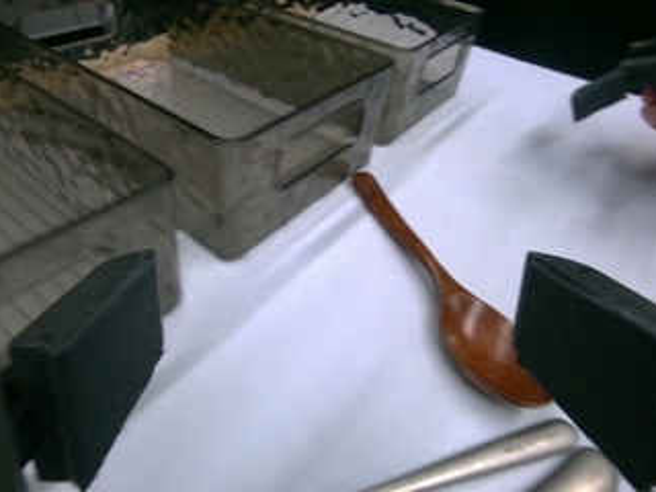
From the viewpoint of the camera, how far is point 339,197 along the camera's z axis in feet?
1.00

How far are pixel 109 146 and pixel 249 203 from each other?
0.234ft

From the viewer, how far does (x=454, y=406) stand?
20.3 centimetres

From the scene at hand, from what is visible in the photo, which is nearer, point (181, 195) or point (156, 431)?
point (156, 431)

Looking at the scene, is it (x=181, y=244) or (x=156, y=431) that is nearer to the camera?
(x=156, y=431)

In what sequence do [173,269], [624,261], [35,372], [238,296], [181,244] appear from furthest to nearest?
[624,261]
[181,244]
[238,296]
[173,269]
[35,372]

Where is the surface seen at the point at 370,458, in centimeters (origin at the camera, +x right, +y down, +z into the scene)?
(1.7, 8.6, 18.1)

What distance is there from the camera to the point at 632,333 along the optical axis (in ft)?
0.23

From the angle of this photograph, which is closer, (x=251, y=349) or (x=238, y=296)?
(x=251, y=349)

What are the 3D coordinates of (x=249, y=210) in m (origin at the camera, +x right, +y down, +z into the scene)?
(-0.042, -0.019, 0.233)

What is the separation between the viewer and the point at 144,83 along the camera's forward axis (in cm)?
38.9

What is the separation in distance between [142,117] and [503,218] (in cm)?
23.7

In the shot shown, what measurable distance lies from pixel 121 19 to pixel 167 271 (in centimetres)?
30.4

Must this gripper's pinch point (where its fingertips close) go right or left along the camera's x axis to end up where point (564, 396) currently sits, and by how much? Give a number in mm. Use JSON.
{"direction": "right", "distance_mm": 41}

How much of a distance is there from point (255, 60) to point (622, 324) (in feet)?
1.17

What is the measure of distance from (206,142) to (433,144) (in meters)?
0.23

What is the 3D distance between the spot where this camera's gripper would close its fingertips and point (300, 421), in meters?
0.10

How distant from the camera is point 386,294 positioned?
24.7 cm

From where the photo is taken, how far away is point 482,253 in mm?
282

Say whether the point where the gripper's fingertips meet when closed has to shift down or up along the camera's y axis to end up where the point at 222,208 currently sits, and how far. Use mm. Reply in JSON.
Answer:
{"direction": "up", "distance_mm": 27}

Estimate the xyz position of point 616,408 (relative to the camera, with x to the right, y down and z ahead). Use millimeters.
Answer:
(46, 26, 74)

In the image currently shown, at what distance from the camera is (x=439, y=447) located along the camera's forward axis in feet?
0.62

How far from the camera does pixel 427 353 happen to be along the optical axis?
0.729ft

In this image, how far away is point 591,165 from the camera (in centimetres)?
38.0

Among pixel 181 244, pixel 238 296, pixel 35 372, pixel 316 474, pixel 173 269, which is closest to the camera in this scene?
pixel 35 372

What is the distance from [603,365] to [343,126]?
8.77 inches

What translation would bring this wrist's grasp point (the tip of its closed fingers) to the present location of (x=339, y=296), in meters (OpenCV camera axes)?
(0.003, 0.019, 0.127)
